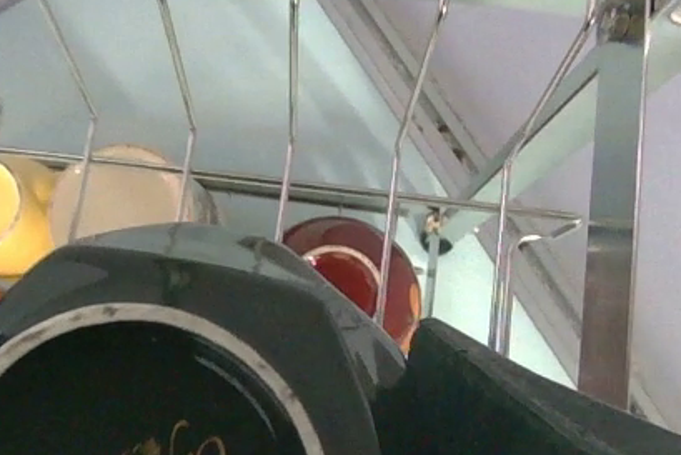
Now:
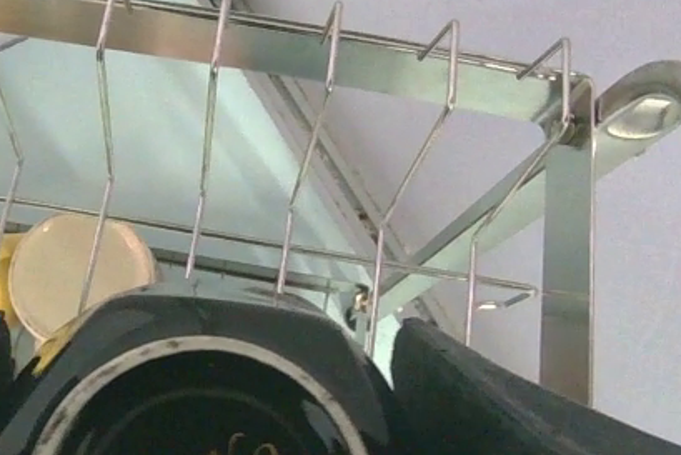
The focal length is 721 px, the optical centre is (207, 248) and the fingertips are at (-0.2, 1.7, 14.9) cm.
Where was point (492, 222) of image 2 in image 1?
[536, 144]
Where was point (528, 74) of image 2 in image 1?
out of view
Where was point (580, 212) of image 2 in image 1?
[629, 127]
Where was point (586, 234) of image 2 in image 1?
[634, 154]
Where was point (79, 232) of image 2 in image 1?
[118, 170]
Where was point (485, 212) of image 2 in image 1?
[536, 130]
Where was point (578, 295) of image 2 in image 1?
[623, 226]
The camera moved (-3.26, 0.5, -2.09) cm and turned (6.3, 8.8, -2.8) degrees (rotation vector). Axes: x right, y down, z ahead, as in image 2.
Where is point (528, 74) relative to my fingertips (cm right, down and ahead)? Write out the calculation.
Match in image 1: out of view, so can't triangulate
Depth by eye ≈ 20.4 cm
Right of the camera = (x - centre x) * depth / focal length = (528 - 207) * 20.4 / 721 = 9.1 cm
Down from the camera = (y - centre y) * depth / focal length = (74 - 248) * 20.4 / 721 = -4.9 cm
Offset = (right, down, depth) - fingertips = (9.1, -4.9, 20.4) - (-0.2, 1.7, 14.9) = (9.3, -6.6, 5.5) cm
Between the fingers? no
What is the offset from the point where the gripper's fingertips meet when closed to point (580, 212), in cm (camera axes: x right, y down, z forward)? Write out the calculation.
Match in image 1: (629, 127)
Lens distortion: small
Without the rotation = (629, 127) rotated by (-6.3, -8.8, 2.8) degrees = (491, 230)
Disparity in x = 491 - 580 = -89 px
Pixels from centre = 491 - 207 = 284 px
Depth = (focal length * move right - pixels from centre * move ahead) / disparity = (721 * (-3.26) - 284 * (-2.09)) / (-89) = (-2350.46 - (-593.56)) / (-89) = -1756.9 / (-89) = 19.7 cm
Right of the camera = (x - centre x) * depth / focal length = (580 - 207) * 19.7 / 721 = 10.2 cm
Down from the camera = (y - centre y) * depth / focal length = (212 - 248) * 19.7 / 721 = -1.0 cm
Offset = (right, down, depth) - fingertips = (10.2, -1.0, 19.7) - (-0.2, 1.7, 14.9) = (10.4, -2.7, 4.8) cm
Between the fingers? no
